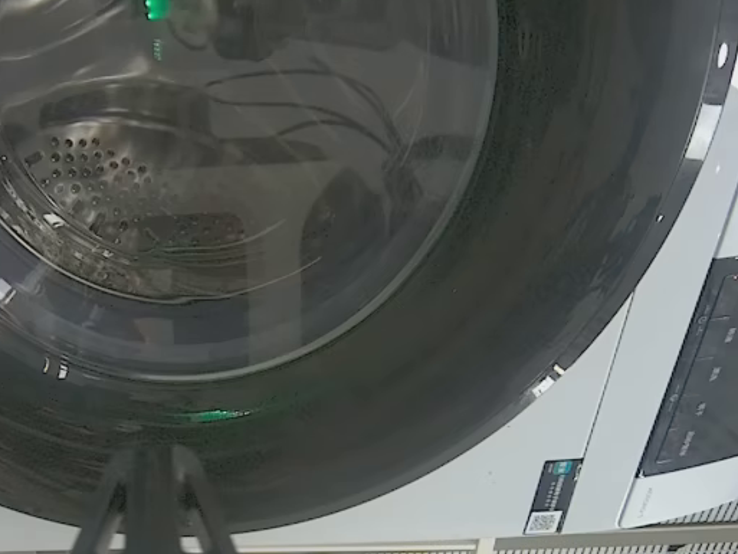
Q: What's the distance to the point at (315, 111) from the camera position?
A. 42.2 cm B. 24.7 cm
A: A
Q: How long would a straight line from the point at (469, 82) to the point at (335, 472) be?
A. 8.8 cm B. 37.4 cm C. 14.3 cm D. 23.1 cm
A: D
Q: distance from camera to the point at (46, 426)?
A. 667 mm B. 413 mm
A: B
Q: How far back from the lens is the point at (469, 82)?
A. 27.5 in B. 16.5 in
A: B
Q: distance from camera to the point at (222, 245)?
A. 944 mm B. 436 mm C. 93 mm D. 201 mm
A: B
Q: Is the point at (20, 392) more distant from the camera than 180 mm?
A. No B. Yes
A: B
